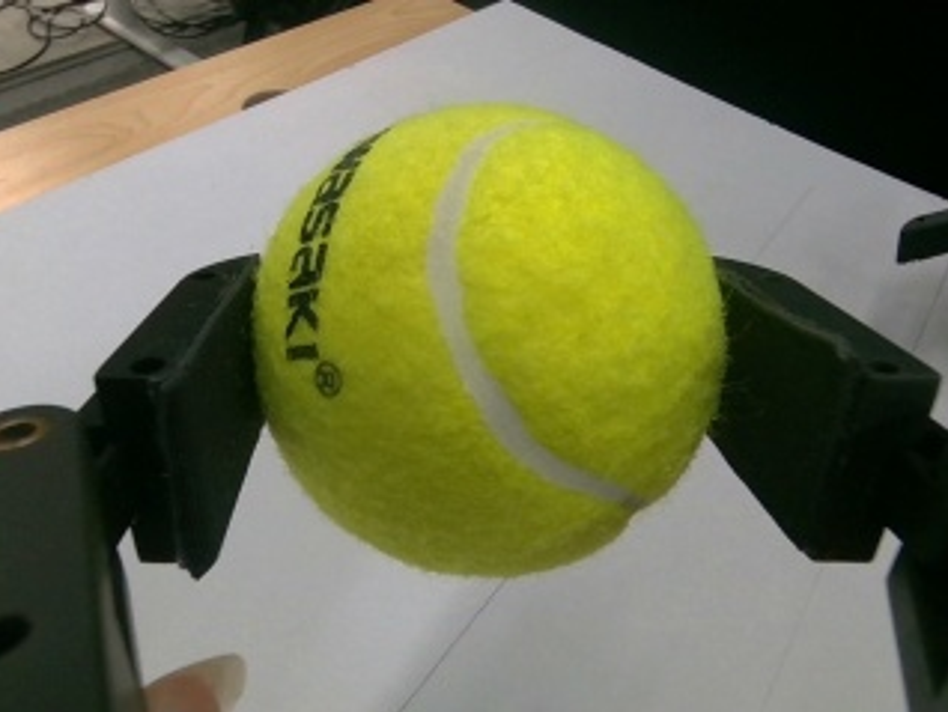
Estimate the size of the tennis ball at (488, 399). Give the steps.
True span ≈ 6.3 cm
Endpoints: (488, 105), (488, 573)
Span in the image = 573 - 105 = 468 px
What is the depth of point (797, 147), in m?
0.467
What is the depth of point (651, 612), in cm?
23.1
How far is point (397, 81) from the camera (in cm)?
46.1
